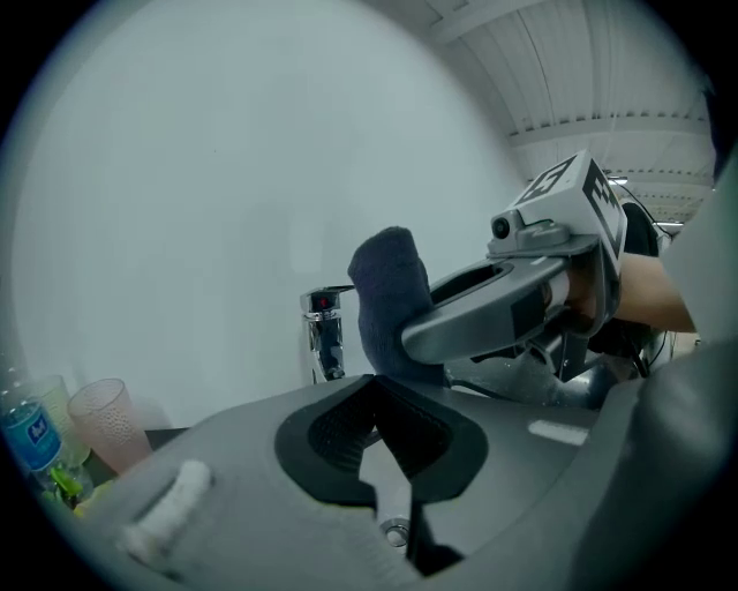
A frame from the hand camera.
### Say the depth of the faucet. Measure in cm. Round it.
roughly 19cm

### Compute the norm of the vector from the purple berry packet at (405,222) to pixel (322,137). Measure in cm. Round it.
not found

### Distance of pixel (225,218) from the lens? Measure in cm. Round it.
roughly 17cm

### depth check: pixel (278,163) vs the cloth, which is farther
pixel (278,163)

